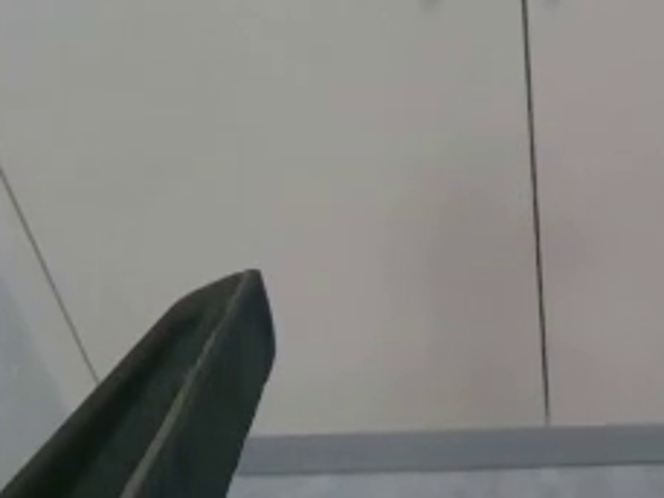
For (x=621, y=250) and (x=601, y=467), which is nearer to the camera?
(x=621, y=250)

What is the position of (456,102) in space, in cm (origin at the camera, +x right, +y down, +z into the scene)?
(9.4, -10.9, 71.2)

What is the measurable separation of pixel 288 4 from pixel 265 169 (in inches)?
5.37

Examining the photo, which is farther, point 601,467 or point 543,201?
point 601,467

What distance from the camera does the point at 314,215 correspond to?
2.599 ft

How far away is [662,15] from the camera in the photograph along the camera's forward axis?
2.104 ft

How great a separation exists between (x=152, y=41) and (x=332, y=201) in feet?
0.562

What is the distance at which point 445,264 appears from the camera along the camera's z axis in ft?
2.629

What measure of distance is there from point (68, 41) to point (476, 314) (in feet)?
1.230

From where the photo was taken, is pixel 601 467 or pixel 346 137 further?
pixel 601 467

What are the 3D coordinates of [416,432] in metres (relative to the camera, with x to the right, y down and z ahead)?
(0.091, 0.198, 1.015)

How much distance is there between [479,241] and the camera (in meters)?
0.782

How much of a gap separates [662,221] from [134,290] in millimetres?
452

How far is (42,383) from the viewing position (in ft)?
3.019

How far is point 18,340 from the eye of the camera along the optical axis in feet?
2.921

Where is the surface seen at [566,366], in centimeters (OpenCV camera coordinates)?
(21.6, 10.7, 84.8)

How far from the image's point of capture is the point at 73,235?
840 millimetres

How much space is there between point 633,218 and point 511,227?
100mm

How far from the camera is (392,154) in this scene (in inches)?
29.38

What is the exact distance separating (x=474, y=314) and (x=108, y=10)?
36.5cm

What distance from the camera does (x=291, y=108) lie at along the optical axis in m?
0.738
